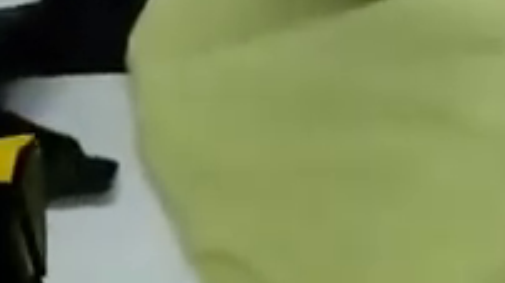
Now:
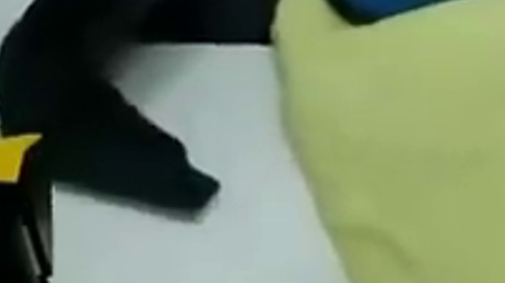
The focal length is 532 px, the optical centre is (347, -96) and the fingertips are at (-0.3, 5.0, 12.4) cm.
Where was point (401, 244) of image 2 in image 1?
[260, 267]
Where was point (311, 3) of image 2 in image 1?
[167, 28]
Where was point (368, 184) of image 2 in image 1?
[225, 208]
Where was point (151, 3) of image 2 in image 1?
[9, 39]
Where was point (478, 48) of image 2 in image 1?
[346, 62]
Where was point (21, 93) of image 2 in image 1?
out of view
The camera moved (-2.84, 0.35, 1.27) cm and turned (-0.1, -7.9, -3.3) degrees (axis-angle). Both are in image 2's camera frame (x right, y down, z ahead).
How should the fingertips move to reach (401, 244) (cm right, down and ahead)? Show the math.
Match in image 1: (260, 267)
Lens distortion: too large to triangulate
Depth ≈ 20.5 cm
Right of the camera ≈ 2.4 cm
Down from the camera ≈ 15.4 cm
Offset = (right, down, depth) - fingertips = (2.4, 15.4, 20.5) - (-0.3, 5.0, 12.4) = (2.7, 10.4, 8.1) cm
Would closing now pinch that exact spot? no
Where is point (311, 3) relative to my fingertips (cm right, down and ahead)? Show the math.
Match in image 1: (167, 28)
Lens distortion: too large to triangulate
Depth ≈ 31.9 cm
Right of the camera = (x - centre x) × depth / focal length = (311 - 347) × 31.9 / 532 = -2.2 cm
Down from the camera = (y - centre y) × depth / focal length = (3 - (-96)) × 31.9 / 532 = 5.9 cm
Offset = (right, down, depth) - fingertips = (-2.2, 5.9, 31.9) - (-0.3, 5.0, 12.4) = (-1.9, 0.9, 19.5) cm
Would closing now pinch that exact spot? no
